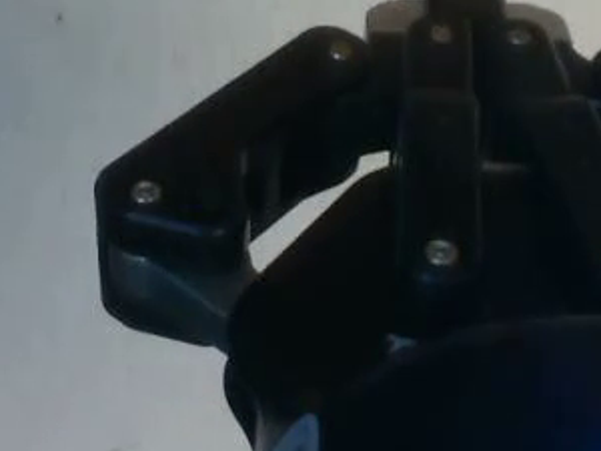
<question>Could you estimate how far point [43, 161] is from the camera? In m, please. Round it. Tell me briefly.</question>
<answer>Point [43, 161] sits 0.47m from the camera.</answer>
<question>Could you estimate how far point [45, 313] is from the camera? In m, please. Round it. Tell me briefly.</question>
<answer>Point [45, 313] sits 0.52m from the camera.</answer>
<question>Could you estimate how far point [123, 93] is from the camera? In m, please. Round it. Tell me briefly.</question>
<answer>Point [123, 93] sits 0.46m from the camera.</answer>
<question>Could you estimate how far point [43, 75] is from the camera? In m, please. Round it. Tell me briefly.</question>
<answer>Point [43, 75] sits 0.45m from the camera.</answer>
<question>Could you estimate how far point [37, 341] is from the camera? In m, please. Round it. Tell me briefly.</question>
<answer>Point [37, 341] sits 0.52m from the camera.</answer>
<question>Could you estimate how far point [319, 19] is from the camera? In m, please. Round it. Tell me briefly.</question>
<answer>Point [319, 19] sits 0.44m from the camera.</answer>
